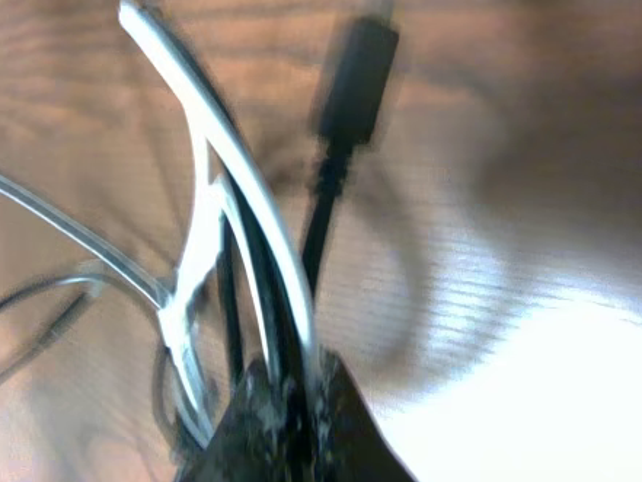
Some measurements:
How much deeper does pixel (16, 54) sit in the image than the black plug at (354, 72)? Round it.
The range offset of pixel (16, 54) beyond the black plug at (354, 72) is 7 inches.
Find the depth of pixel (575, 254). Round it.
The picture puts pixel (575, 254) at a depth of 4 inches.
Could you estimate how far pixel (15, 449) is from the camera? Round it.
Pixel (15, 449) has a depth from the camera of 17 inches.
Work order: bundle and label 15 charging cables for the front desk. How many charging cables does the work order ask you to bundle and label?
The work order asks for 15 charging cables.
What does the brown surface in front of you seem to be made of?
Wood, or a wood-look material
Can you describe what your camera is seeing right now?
I see a blurry close-up of a brown, wood-grained surface with several thin cables or strips on it, some white or grey and some black. A black connector on a thin cable lies near the top, and dark gripper parts come in from the bottom edge. The lower right is very bright, almost washed out.
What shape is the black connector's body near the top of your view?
Roughly rectangular, with a narrower neck
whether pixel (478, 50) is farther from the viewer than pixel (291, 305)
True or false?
True
